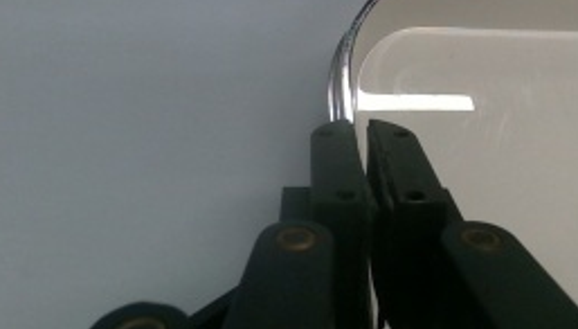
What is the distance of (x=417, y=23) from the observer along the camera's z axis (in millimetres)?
151

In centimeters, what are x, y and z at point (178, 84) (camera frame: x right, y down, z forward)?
(-3.1, -2.3, 13.7)

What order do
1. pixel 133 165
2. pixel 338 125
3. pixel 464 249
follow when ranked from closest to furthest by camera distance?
pixel 464 249 → pixel 338 125 → pixel 133 165

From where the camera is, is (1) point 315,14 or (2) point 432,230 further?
(1) point 315,14

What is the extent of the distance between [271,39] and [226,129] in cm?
3.1

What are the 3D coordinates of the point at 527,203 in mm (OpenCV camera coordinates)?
(72, 12, 145)

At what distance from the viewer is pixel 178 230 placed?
0.132 metres

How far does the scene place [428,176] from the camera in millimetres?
84

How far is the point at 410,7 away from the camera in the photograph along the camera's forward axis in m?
0.141

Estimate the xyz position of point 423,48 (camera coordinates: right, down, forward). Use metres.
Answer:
(0.043, -0.037, 0.151)

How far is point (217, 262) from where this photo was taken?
0.434 ft

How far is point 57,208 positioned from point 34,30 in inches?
1.91

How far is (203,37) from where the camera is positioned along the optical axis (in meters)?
0.140

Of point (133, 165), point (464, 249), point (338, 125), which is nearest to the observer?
point (464, 249)

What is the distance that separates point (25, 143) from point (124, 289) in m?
0.045

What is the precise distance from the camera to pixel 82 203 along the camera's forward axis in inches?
5.05

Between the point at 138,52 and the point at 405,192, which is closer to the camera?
the point at 405,192

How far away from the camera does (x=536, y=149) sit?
15.1cm

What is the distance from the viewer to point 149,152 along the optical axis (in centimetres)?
13.3

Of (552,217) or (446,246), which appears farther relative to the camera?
(552,217)

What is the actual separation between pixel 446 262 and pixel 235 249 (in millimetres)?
73

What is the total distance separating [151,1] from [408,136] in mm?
86

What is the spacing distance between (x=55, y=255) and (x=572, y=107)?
16.2 centimetres
